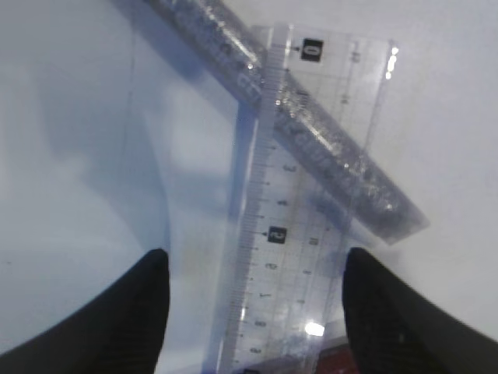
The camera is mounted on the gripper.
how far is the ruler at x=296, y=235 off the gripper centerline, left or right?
Close to 11 millimetres to the right.

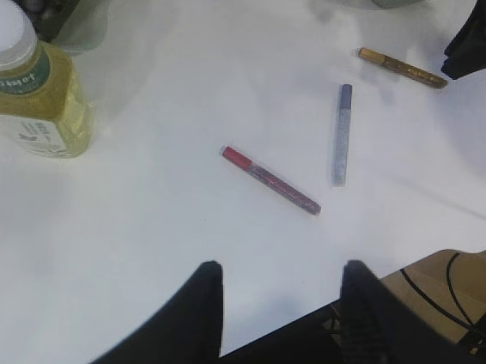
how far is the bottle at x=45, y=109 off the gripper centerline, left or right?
Close to 170 millimetres to the left.

